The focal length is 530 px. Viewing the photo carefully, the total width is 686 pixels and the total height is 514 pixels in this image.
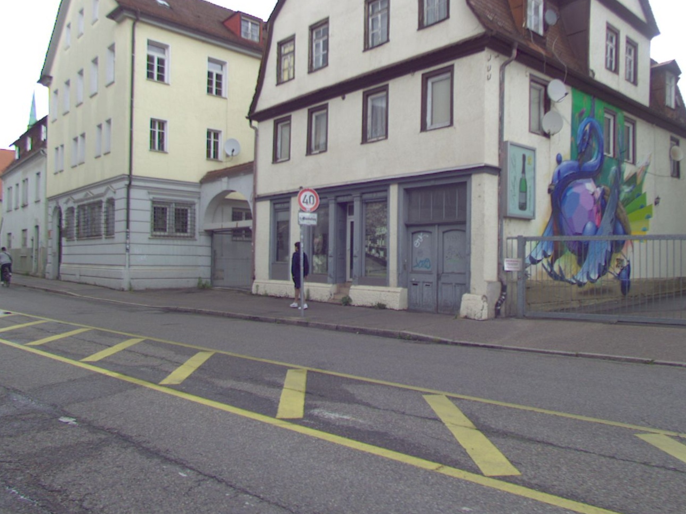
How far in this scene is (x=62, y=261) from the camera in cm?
2766

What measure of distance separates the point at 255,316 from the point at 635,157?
46.8 feet

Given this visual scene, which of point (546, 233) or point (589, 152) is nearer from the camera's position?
point (546, 233)

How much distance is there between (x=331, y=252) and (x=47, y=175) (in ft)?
68.8

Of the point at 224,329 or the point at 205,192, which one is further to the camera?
the point at 205,192

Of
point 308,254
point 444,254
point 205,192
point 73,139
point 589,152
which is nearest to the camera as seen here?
point 444,254

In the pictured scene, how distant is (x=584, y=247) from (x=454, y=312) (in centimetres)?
519

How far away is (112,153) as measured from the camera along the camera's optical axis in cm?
2214

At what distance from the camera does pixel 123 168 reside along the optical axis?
21255 millimetres

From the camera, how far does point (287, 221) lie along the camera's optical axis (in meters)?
19.0

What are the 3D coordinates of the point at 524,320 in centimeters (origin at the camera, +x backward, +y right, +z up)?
(-1236, 423, -145)

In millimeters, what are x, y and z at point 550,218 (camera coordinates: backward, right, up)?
(-14657, 5755, 1030)

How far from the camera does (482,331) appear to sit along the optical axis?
433 inches

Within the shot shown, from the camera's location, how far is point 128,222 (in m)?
21.5

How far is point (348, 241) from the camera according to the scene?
17.2 m

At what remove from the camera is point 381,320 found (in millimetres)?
12204

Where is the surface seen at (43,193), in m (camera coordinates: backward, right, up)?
(-30.86, -17.26, 3.54)

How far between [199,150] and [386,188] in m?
11.3

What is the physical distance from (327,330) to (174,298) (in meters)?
9.23

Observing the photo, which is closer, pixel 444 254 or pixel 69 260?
pixel 444 254

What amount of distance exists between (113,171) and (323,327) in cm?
1427

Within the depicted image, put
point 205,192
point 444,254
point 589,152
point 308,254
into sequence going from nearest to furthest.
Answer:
1. point 444,254
2. point 308,254
3. point 589,152
4. point 205,192

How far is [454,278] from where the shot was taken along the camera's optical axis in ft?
44.9
